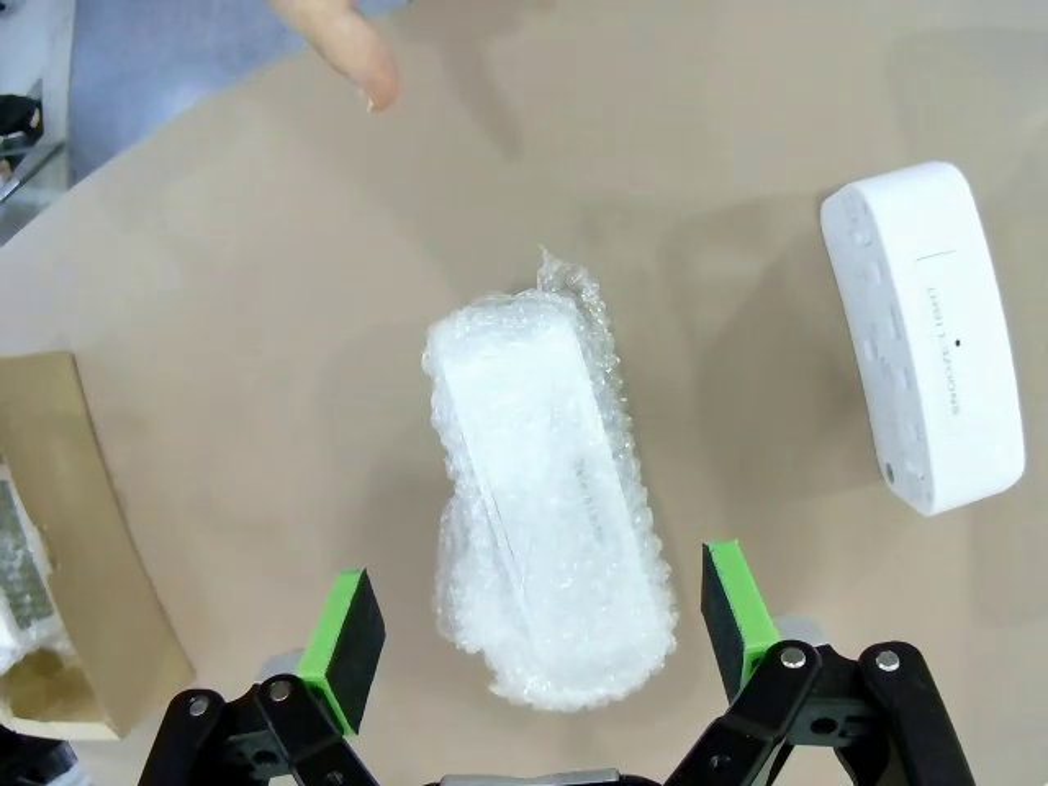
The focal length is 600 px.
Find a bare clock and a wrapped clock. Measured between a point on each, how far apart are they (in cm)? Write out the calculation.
Bare clock: at (924, 336), depth ≈ 18.0 cm
Wrapped clock: at (551, 490), depth ≈ 19.8 cm
Difference across the image ≈ 14.4 cm
Depth difference = 19.8 − 18.0 = 1.8 cm
Total distance = √(difference across the image² + depth difference²) = √(14.4² + 1.8²) = 14.5 cm
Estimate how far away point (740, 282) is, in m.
0.26
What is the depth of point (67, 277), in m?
0.32
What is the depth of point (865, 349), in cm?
23.3
